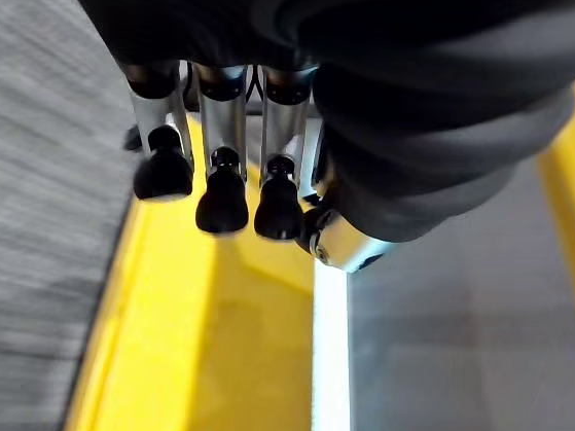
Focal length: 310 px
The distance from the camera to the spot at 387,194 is 7.8 cm.
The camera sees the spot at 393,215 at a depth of 8.5 cm.
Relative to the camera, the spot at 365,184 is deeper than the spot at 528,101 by 2.8 cm.
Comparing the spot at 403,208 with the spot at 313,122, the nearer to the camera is the spot at 403,208.
